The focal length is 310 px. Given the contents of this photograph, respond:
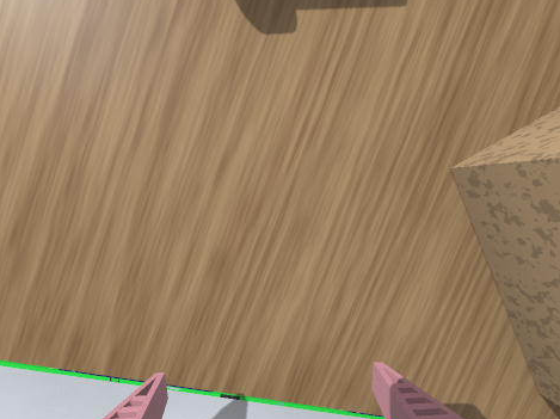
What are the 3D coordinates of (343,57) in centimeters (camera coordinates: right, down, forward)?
(2.3, -5.7, 12.3)

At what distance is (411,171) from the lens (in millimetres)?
131

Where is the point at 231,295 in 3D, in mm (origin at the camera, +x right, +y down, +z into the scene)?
(-20, 35, 120)

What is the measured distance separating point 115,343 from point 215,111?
0.317ft

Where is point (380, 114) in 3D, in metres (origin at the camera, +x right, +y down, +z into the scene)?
(0.039, -0.037, 0.127)

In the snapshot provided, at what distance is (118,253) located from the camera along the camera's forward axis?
11.1cm

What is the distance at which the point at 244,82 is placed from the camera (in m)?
0.116

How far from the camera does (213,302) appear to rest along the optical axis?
0.390 ft

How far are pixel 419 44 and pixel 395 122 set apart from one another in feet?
0.100

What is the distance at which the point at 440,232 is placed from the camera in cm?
13.5

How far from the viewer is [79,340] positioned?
0.361ft

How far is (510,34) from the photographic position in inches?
5.32

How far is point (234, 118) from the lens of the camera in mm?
116

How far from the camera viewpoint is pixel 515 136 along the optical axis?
13.1 cm
